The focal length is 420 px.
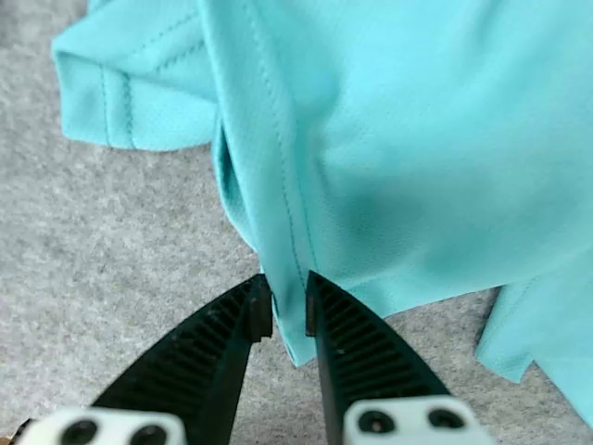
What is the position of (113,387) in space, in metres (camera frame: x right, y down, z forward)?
(-0.034, 0.034, 0.085)

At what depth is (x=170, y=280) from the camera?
0.567 ft

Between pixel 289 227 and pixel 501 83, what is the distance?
0.241 ft

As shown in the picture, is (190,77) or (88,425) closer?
(88,425)

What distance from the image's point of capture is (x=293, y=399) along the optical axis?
0.219m

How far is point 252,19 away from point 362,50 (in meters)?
0.030

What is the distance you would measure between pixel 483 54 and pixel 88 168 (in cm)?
12.6

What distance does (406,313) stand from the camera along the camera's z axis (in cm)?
17.7

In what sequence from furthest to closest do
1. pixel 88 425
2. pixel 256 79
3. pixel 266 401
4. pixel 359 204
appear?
1. pixel 266 401
2. pixel 359 204
3. pixel 256 79
4. pixel 88 425

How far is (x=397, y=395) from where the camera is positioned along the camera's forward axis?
82 mm

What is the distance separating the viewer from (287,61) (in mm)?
115

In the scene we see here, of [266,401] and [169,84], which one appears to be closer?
[169,84]

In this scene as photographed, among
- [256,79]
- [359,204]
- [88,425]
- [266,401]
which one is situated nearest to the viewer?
[88,425]

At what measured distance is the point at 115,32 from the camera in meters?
0.114

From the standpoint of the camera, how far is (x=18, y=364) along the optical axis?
215mm

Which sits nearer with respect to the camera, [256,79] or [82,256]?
[256,79]

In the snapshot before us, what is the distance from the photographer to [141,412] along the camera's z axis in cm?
7.9

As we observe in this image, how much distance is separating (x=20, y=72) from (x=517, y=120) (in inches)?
5.72

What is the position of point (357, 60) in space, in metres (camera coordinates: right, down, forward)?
(0.020, -0.042, 0.114)

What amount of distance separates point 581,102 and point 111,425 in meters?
0.137

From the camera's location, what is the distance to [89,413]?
0.073m

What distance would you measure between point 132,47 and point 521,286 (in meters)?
0.157

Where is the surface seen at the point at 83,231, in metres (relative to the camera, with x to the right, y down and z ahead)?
(-0.076, 0.005, 0.160)
